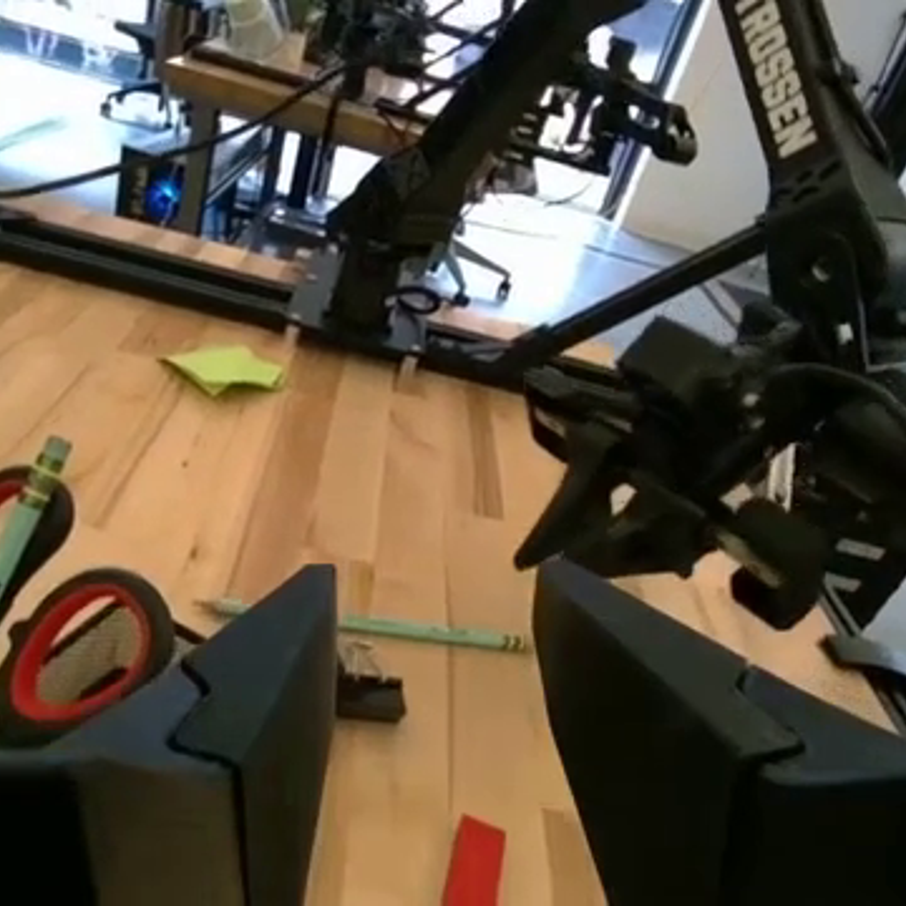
(1) Is the gripper going to be short of the red-handled scissors at x=157, y=620 even after moving 20 centimeters in the direction it points?
Solution: Nope.
(2) is the red-handled scissors at x=157, y=620 more right than the gripper fingers
Solution: Nope.
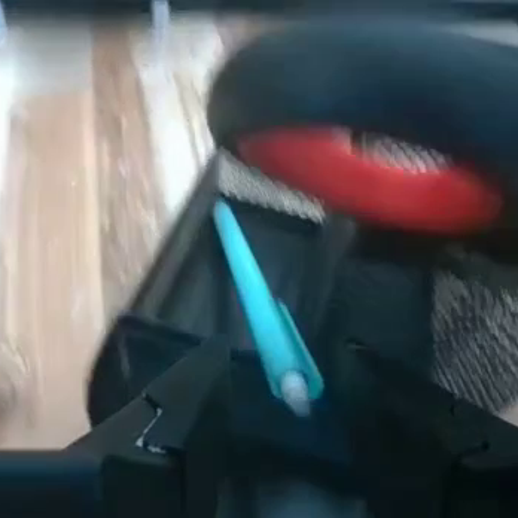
(3) Is the gripper going to be short of the teal pen at x=259, y=304 even after moving 7 centimeters in the direction it points?
Solution: Nope.
